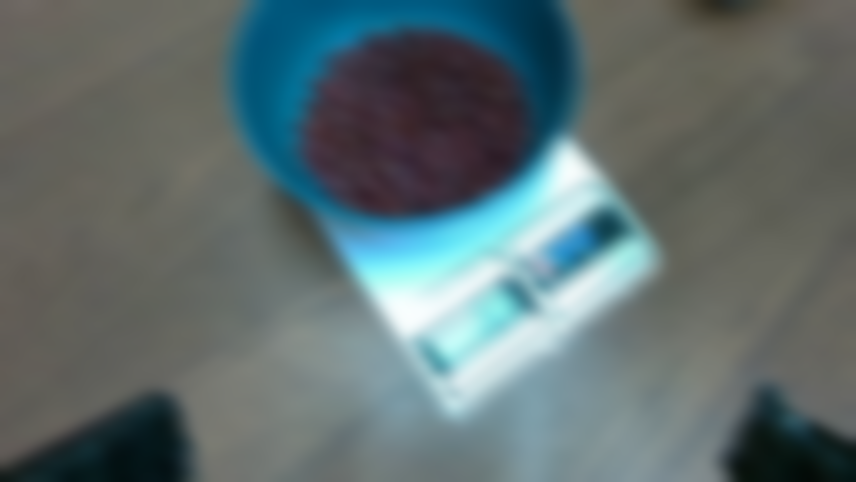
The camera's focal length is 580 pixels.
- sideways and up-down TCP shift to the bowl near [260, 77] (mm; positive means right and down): [-106, -9]
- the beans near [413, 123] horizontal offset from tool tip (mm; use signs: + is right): -31
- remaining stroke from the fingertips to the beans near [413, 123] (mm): 241
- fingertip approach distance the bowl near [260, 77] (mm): 224
